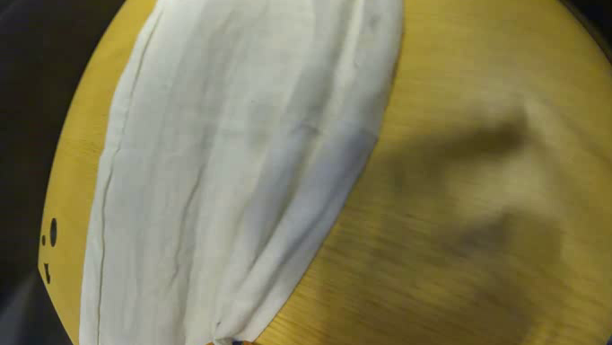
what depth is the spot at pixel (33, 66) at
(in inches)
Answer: Maybe 12.8 inches.
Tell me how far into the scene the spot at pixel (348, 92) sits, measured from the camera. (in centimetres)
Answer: About 12.3 centimetres.
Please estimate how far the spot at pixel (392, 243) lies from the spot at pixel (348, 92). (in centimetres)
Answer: Around 7.3 centimetres.
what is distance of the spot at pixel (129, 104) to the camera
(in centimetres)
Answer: Depth: 24.4 centimetres.
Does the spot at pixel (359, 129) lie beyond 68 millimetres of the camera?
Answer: Yes.
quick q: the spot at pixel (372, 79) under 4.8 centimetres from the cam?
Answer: No.
